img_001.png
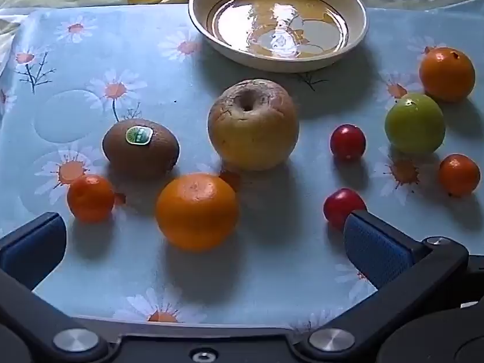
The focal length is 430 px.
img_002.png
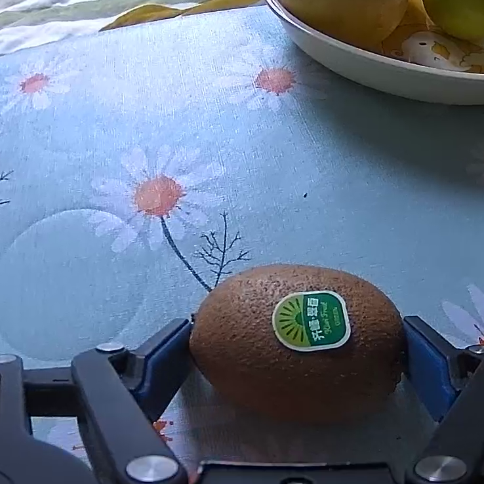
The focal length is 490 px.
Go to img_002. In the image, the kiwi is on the right.
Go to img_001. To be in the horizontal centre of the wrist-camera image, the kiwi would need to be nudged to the right.
